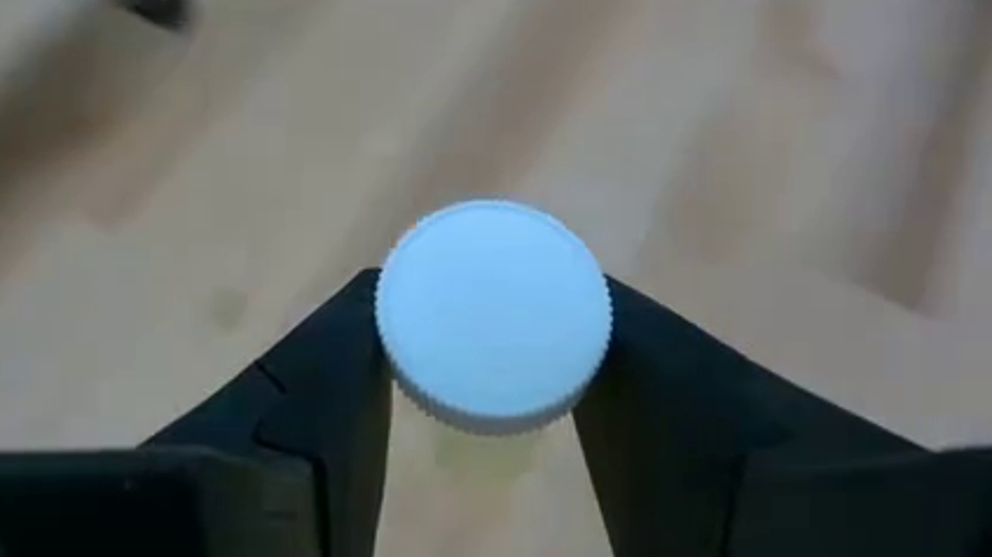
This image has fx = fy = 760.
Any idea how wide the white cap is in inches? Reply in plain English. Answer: Just about 1.0 in.
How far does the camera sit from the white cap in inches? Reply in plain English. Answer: I'd estimate 3.3 in.
